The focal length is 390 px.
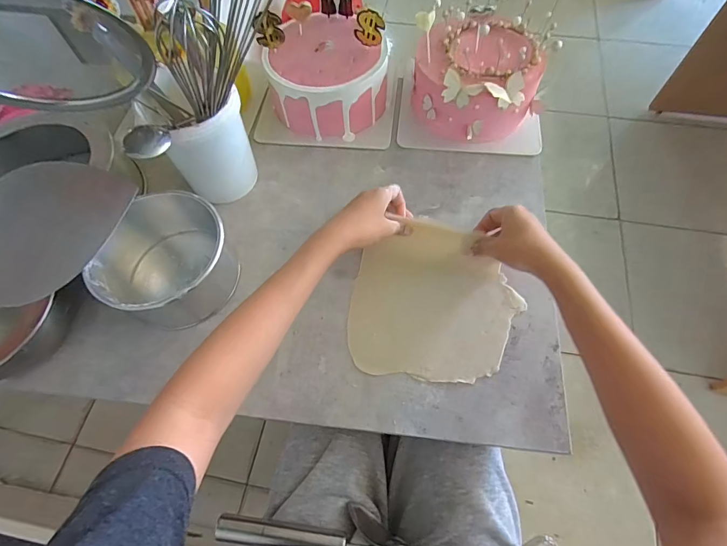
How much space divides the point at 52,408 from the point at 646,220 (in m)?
1.678

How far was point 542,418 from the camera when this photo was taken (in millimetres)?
406

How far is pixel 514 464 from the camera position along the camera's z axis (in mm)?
809

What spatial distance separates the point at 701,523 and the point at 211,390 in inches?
13.34

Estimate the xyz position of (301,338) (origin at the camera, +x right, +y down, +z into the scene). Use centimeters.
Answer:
(-7.3, 7.6, 45.5)

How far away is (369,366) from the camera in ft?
1.441

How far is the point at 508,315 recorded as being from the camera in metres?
0.457

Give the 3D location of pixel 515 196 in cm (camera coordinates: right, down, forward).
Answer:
(20.8, -10.5, 53.3)

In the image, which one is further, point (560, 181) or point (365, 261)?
point (560, 181)

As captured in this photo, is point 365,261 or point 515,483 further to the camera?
point 515,483

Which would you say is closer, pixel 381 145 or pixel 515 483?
pixel 381 145

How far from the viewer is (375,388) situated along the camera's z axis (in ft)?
1.402

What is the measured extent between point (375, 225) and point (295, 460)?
11.31 inches

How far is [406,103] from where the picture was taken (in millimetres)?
619

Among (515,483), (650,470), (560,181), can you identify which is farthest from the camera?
(560,181)

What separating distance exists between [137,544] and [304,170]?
47.0cm

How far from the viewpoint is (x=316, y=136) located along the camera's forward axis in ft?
1.916

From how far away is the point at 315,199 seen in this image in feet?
1.804

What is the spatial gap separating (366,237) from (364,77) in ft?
0.838

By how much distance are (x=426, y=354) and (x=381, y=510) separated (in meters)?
0.191

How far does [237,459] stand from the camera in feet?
2.688

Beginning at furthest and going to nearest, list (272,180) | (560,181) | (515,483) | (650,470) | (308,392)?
(560,181) > (515,483) > (272,180) > (308,392) > (650,470)

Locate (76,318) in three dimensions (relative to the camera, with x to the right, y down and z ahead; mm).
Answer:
(-338, 53, 459)
